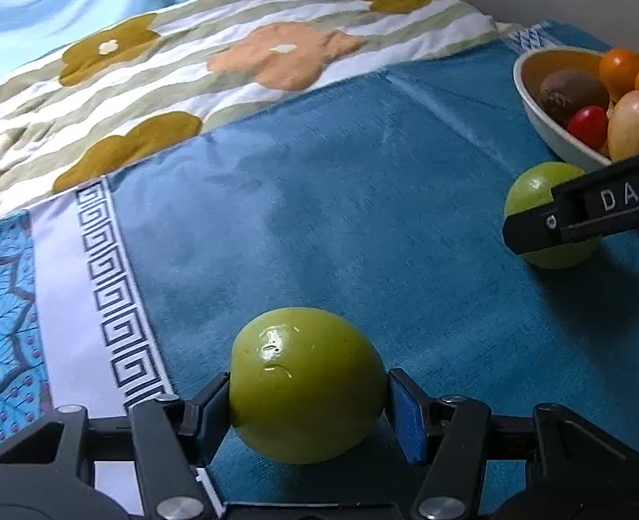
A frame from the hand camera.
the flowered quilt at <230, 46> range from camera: 83.0 cm
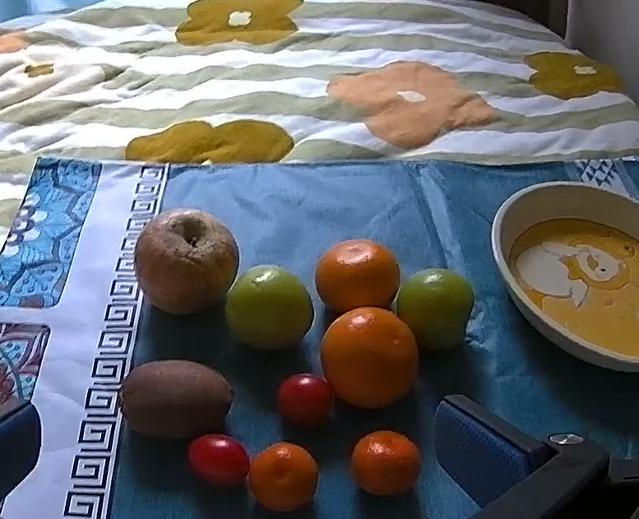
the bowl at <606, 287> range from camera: 46.1 cm
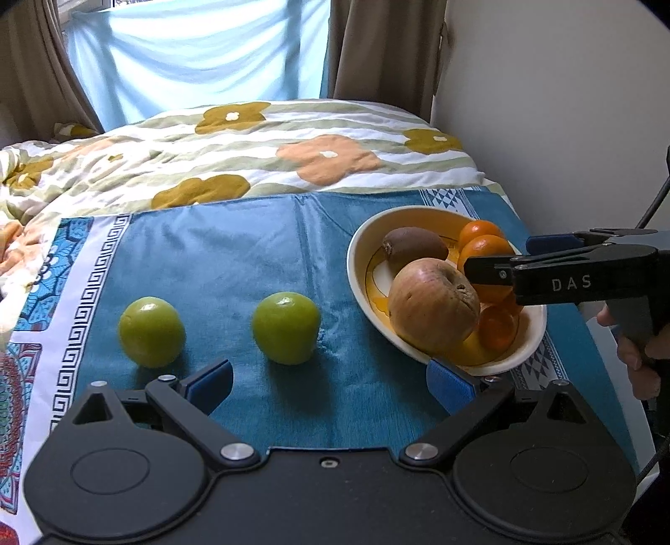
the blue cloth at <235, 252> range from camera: 31.7 cm
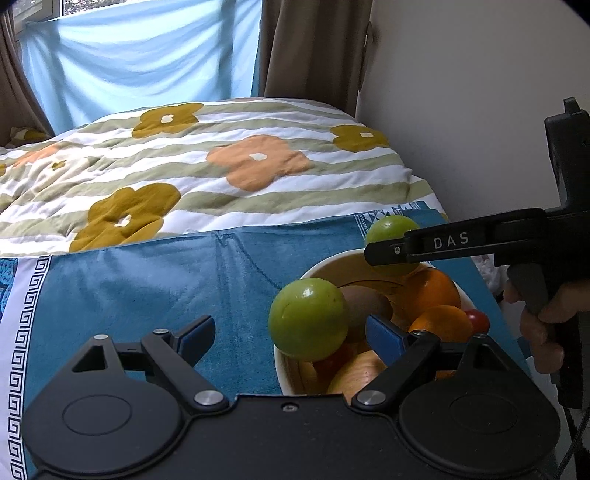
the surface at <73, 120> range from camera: 102.4 cm
